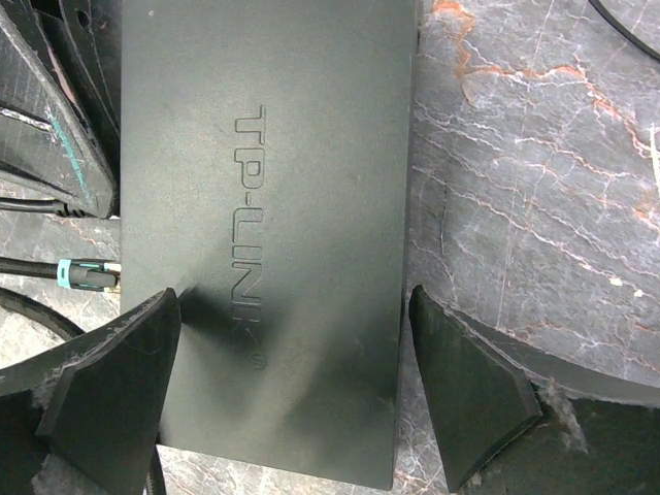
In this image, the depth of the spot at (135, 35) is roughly 0.150 metres.
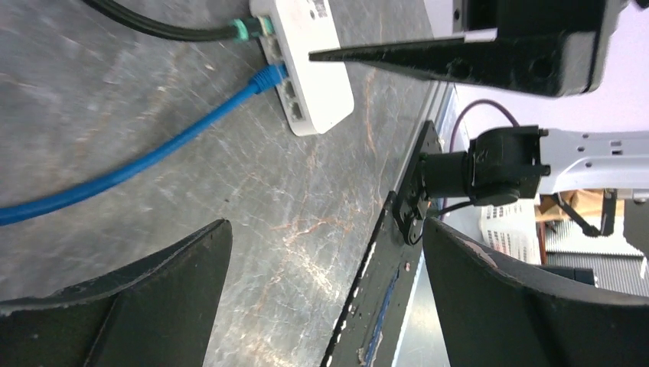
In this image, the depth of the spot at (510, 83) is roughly 0.129 metres.
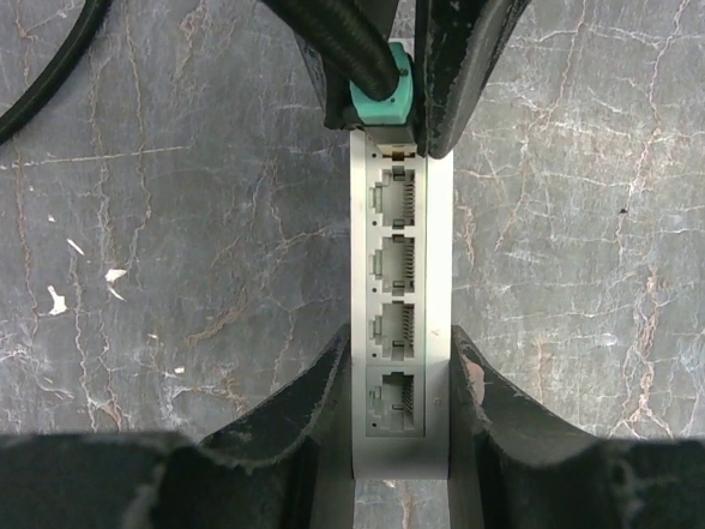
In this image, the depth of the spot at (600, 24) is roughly 0.166 metres.
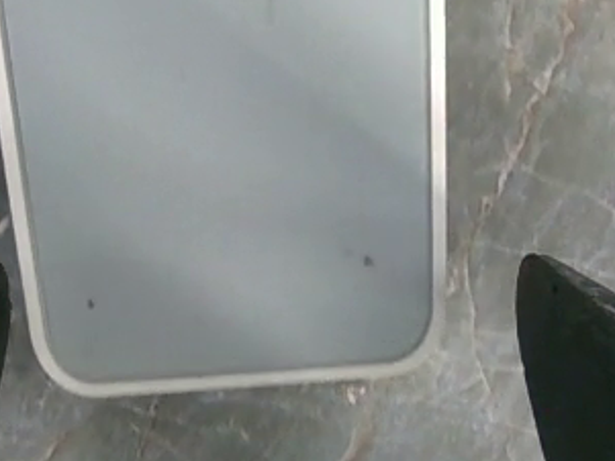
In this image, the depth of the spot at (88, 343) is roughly 0.145 metres.
